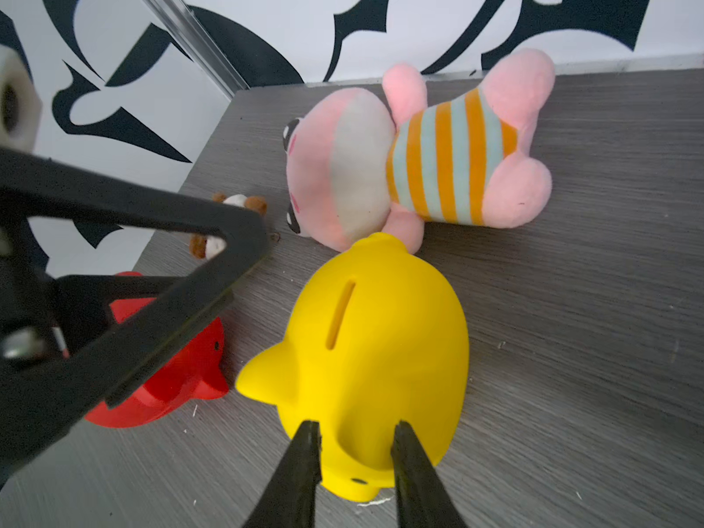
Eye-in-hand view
measured depth of the point at 501,500 ... 15.8 centimetres
closest to lens, the point at 184,331 or the point at 305,229 ... The point at 184,331
measured distance the point at 526,68 to the point at 184,331 ... 20.0 centimetres
the point at 526,68 distance from lens ... 16.0 centimetres
real distance the point at 631,56 to the point at 305,229 ... 30.1 centimetres
measured depth of the point at 308,64 ... 42.6 centimetres
camera-to-point at 147,221 distance ... 8.1 centimetres
